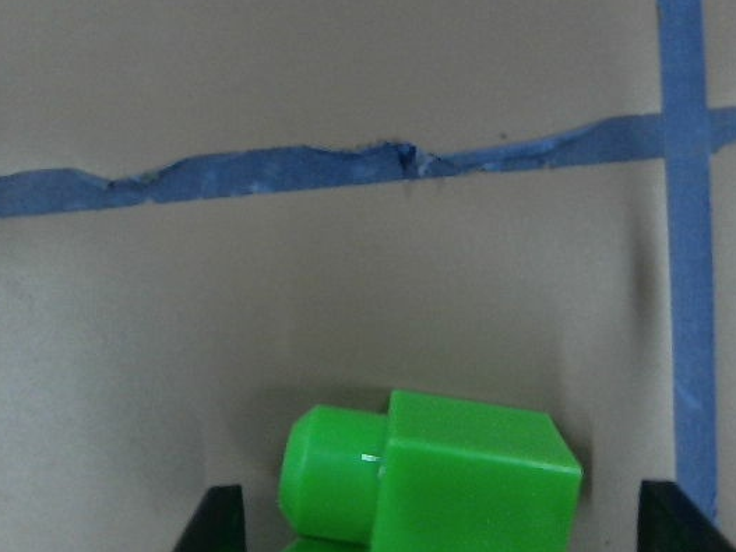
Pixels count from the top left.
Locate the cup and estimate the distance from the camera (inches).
I can't tell, because I don't see any cup.
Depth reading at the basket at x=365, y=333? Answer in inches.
No basket in view, so I can't say.
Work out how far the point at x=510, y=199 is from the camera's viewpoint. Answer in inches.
5.8 in
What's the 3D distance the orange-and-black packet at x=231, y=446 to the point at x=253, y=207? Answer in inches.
I can't see the orange-and-black packet here.
